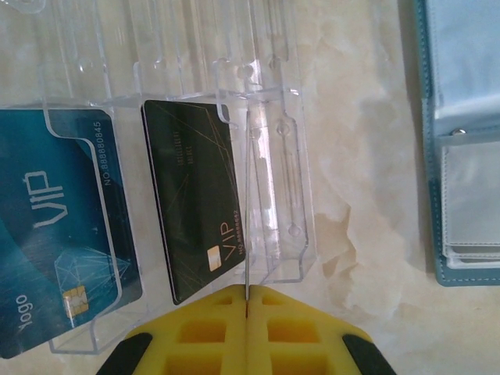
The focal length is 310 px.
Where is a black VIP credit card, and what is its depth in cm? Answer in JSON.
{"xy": [188, 138], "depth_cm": 13.6}
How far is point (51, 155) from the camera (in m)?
0.12
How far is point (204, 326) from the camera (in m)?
0.07
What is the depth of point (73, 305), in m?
0.12
